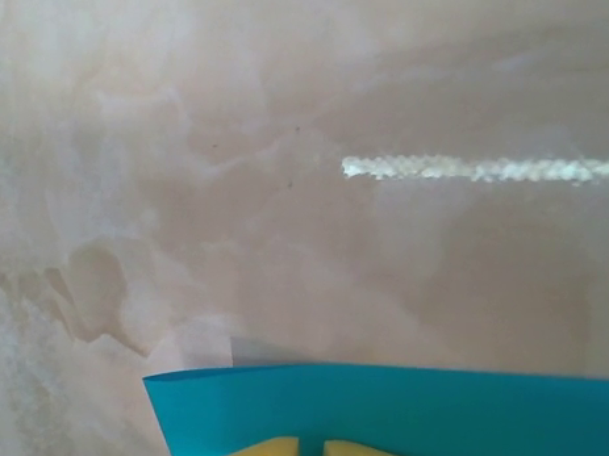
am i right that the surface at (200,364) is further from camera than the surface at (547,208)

yes

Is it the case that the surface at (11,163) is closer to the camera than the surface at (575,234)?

no

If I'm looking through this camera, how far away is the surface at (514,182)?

6.3 centimetres

